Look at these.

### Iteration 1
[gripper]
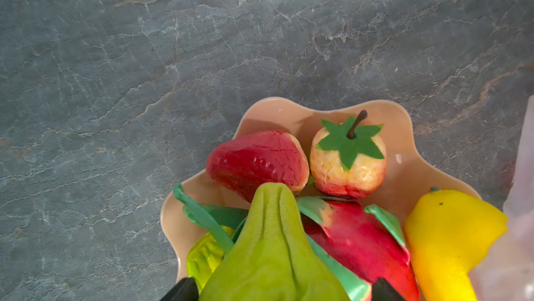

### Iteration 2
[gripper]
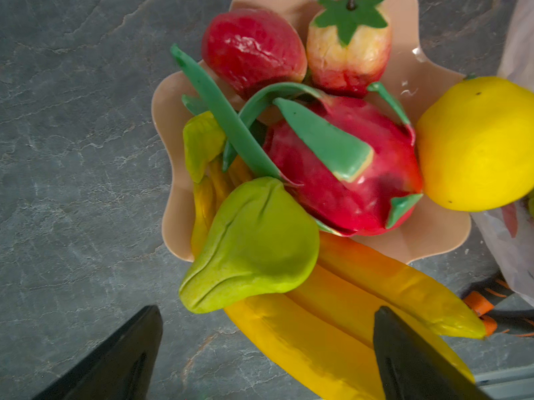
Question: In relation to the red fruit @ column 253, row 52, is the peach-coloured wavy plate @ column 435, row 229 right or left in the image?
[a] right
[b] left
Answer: a

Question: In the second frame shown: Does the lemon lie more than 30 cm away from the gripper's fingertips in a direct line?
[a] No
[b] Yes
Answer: a

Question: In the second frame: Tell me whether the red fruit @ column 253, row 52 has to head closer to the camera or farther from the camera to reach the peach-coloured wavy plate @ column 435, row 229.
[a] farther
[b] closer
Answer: a

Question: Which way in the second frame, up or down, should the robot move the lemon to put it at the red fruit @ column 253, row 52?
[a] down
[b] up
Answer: b

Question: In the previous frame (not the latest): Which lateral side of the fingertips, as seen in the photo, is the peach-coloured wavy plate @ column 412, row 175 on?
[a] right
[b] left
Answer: a

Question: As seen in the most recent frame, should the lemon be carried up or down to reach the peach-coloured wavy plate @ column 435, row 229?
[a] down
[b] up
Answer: a

